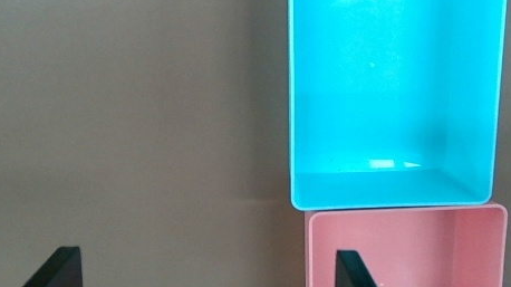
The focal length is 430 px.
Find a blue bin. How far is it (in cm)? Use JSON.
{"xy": [398, 6], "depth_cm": 56.9}
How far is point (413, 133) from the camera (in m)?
0.60
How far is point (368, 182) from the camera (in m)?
0.57
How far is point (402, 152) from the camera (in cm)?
60.1
